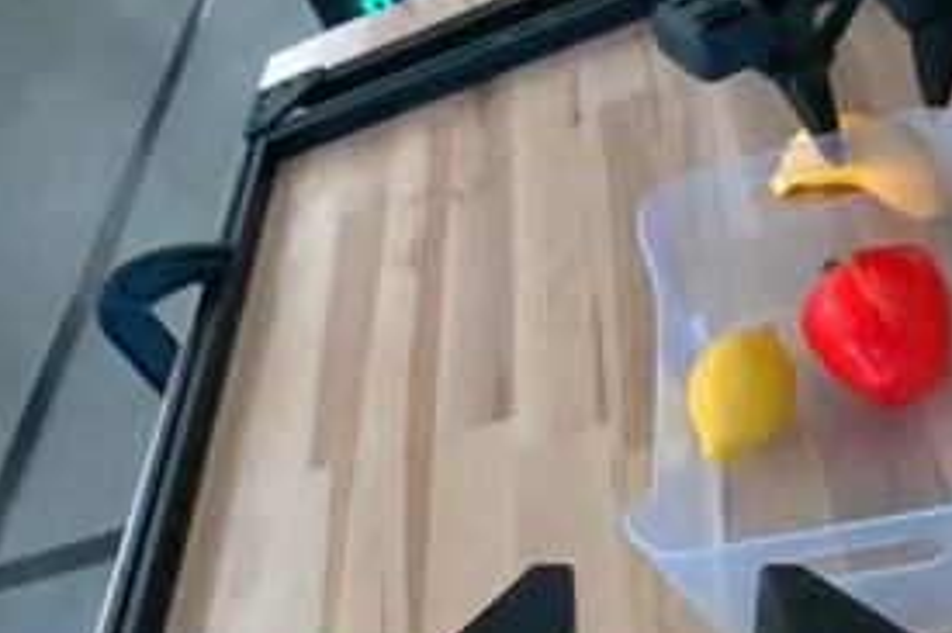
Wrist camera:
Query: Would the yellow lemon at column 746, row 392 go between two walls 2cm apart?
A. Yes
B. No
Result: B. No
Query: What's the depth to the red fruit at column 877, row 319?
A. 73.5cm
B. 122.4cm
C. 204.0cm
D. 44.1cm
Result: D. 44.1cm
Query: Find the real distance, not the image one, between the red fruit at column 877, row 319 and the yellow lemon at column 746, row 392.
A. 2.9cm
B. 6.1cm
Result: B. 6.1cm
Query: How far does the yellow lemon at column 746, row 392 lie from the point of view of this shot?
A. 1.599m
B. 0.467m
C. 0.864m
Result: B. 0.467m
